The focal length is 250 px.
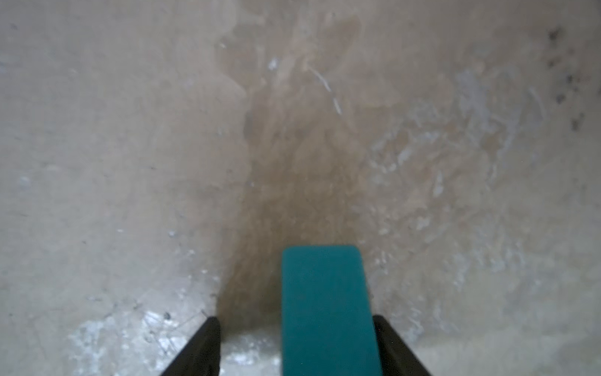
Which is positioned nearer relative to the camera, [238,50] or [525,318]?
[238,50]

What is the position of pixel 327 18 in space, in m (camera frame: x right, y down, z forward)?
(0.009, -0.053, 0.086)

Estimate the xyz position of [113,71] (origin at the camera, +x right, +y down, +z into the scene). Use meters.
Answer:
(-0.063, -0.036, 0.082)

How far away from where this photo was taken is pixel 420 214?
9.8 cm

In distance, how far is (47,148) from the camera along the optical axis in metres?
0.08

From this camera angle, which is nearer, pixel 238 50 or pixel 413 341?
pixel 238 50

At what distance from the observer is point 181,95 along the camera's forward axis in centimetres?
8.5

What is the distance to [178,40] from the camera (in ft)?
0.27

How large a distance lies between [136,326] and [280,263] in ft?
0.20

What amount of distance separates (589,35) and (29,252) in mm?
214

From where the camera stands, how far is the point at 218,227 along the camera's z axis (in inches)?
3.63

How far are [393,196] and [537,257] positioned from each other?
2.57 inches

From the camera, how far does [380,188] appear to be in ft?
0.31

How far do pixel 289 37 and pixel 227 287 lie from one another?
0.09 m

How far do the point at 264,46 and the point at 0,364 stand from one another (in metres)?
0.15

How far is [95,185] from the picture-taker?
0.285ft

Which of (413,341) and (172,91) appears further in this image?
(413,341)

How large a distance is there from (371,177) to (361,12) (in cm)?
5.3

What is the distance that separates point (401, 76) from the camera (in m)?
0.09

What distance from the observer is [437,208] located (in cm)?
9.8

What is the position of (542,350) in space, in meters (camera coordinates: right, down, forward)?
(0.103, 0.065, 0.110)
